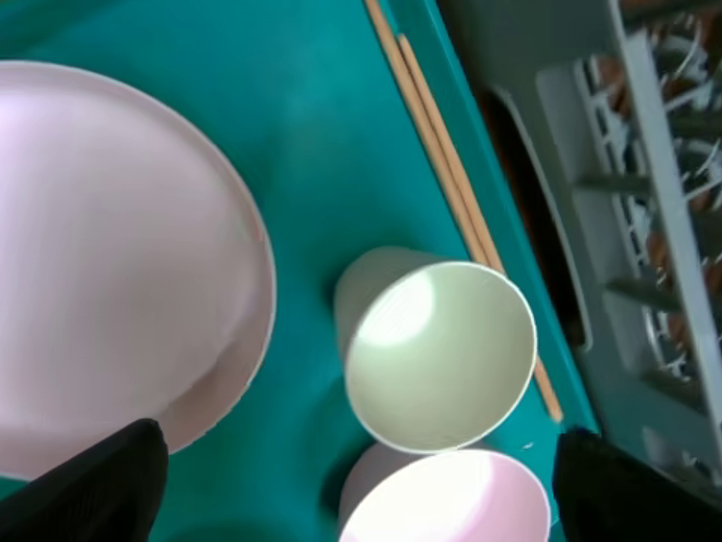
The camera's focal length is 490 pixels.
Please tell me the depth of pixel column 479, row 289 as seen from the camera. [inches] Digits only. 8
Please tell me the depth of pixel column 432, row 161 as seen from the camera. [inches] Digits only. 10
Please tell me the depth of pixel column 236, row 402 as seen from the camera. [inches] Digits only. 9
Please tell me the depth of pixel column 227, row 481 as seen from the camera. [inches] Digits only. 11
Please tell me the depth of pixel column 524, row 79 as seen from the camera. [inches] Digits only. 8
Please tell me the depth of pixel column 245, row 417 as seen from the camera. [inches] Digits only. 10
